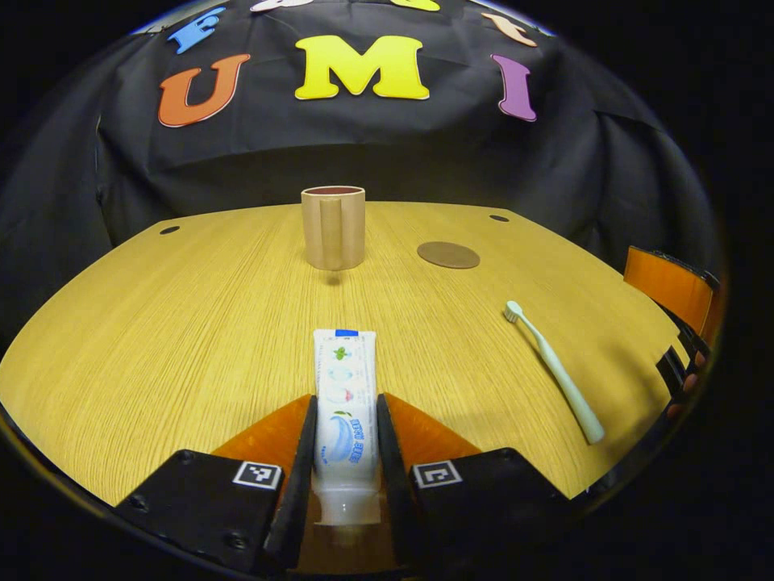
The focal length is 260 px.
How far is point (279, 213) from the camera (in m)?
0.54
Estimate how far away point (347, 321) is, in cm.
22.0
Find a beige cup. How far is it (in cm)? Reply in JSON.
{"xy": [332, 227], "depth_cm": 25.6}
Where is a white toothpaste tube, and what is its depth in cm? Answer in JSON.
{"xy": [343, 403], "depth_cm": 12.6}
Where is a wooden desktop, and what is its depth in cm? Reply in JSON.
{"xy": [174, 322], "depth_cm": 21.1}
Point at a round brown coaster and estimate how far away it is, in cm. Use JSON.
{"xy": [448, 255], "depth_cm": 33.1}
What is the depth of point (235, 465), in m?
0.06
